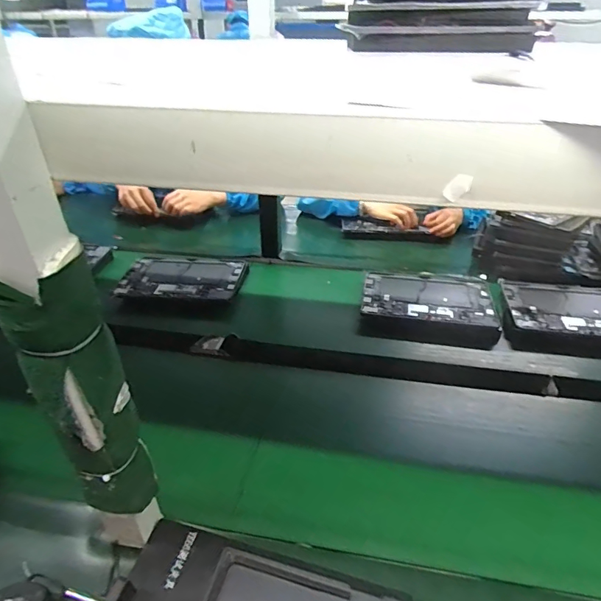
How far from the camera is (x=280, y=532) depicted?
54.1 centimetres

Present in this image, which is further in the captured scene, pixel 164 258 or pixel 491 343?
pixel 164 258

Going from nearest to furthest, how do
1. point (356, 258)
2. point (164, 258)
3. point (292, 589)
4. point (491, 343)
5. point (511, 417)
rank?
point (292, 589), point (511, 417), point (491, 343), point (164, 258), point (356, 258)

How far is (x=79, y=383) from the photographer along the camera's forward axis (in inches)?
13.40

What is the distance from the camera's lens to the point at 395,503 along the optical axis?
1.912 feet

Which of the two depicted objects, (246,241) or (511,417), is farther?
(246,241)

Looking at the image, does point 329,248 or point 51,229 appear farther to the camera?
point 329,248

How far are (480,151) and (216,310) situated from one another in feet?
2.315

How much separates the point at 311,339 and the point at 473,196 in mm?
634

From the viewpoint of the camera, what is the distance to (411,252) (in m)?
1.165

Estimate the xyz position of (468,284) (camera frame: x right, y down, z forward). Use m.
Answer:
(0.359, -0.034, 0.935)

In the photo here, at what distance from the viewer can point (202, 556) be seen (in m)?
0.474

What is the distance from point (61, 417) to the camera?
346 mm

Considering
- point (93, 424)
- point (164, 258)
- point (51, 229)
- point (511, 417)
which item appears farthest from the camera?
point (164, 258)

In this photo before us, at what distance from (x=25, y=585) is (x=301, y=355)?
1.541 feet

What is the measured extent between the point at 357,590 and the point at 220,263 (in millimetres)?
718

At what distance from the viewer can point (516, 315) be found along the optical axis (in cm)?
83.2

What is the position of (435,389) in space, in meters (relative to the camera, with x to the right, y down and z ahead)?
(0.230, 0.151, 0.747)

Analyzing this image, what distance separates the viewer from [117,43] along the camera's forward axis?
426mm

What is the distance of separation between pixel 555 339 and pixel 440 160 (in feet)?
2.270

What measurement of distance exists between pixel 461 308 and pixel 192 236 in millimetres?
791

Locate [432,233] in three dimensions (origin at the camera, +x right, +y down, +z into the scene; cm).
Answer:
(34.9, -17.6, 115.7)

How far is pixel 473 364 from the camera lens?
76.0cm
